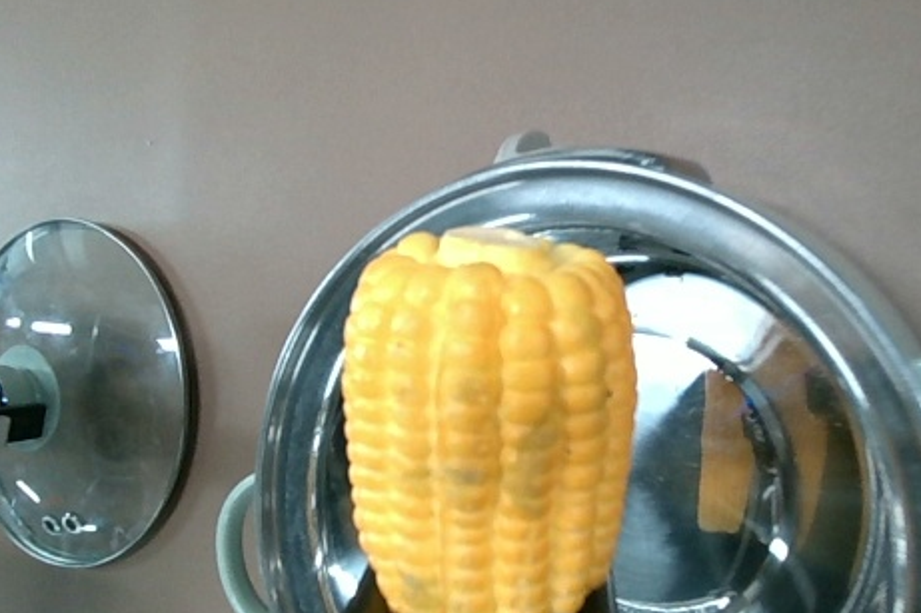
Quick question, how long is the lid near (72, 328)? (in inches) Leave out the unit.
9.1
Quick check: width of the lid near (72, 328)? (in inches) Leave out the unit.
4.4
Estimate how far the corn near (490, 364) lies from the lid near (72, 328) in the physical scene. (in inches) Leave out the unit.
19.7
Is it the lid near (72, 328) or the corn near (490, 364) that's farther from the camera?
lid
